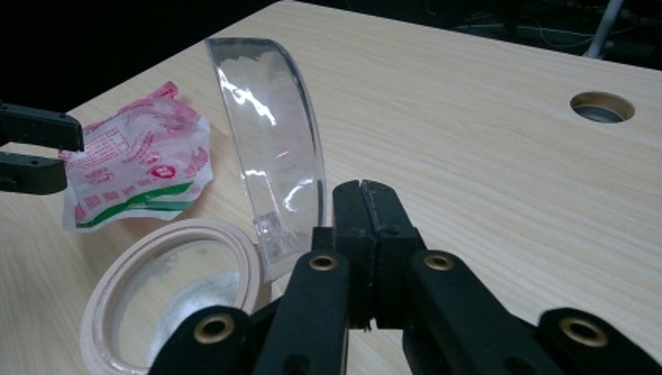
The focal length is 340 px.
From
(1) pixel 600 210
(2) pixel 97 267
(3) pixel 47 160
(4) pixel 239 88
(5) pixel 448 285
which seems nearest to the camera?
(5) pixel 448 285

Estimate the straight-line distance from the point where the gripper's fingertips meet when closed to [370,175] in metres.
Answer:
0.19

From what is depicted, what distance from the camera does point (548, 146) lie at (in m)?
0.29

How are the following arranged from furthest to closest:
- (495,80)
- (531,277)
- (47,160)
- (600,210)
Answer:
(495,80)
(600,210)
(531,277)
(47,160)

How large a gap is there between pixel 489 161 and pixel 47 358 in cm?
36.3

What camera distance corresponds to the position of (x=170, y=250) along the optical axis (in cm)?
17.6

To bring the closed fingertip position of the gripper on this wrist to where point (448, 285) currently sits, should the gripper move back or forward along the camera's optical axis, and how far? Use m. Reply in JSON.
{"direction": "back", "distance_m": 0.048}

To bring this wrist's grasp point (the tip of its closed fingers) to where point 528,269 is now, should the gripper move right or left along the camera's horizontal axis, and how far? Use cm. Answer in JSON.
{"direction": "right", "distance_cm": 12.1}

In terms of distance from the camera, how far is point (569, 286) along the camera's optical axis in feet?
0.69

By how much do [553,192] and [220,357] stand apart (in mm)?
280

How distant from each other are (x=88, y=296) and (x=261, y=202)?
216 millimetres

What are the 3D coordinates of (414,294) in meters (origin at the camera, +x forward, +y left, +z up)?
(0.069, -0.017, -0.022)

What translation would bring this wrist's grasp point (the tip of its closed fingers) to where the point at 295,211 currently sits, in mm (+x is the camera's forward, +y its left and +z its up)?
(21, 22, -3)

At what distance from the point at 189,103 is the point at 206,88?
3.5 cm

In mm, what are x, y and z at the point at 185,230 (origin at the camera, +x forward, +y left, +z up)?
(168, 72, -22)

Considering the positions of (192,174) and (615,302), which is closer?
(615,302)

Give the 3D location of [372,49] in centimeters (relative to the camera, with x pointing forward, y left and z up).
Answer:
(45.4, -5.6, 18.5)

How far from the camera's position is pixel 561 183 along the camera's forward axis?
263 millimetres

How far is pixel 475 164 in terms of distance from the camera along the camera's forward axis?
28.9cm

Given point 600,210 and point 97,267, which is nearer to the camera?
point 600,210

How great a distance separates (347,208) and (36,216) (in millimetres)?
382

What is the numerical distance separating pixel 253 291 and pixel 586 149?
29.4 centimetres

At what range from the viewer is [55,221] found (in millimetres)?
325

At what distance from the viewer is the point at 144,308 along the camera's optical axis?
0.537 ft

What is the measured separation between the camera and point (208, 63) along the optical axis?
50.3 centimetres

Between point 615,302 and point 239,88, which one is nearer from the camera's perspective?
point 239,88

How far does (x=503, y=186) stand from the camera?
0.884 feet
